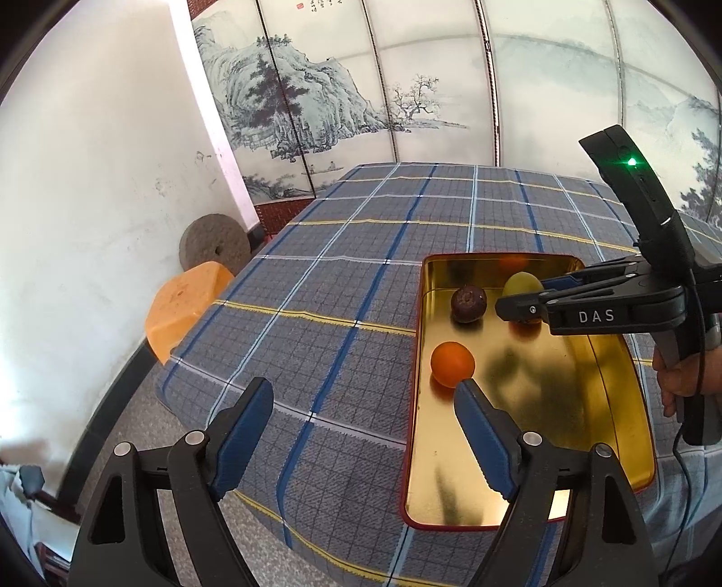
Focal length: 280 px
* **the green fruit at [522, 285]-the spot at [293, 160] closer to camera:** the green fruit at [522, 285]
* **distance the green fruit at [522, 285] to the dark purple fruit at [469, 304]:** 2.2 inches
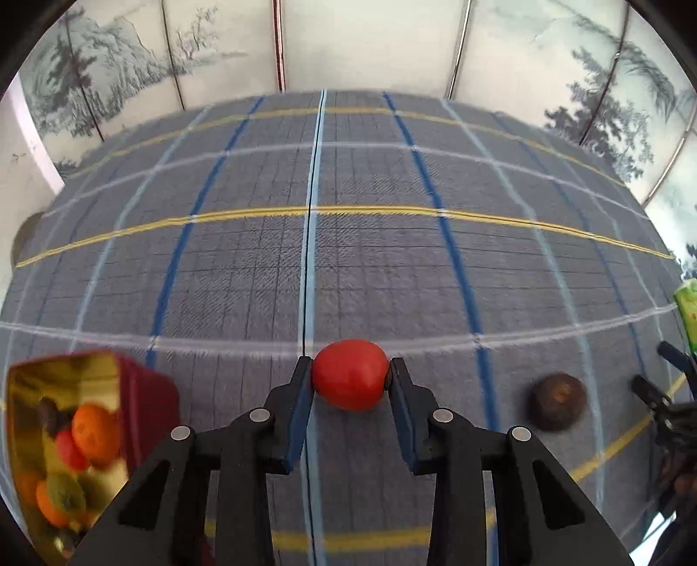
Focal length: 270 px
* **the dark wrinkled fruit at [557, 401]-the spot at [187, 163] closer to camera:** the dark wrinkled fruit at [557, 401]
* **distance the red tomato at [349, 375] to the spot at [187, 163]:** 11.8 inches
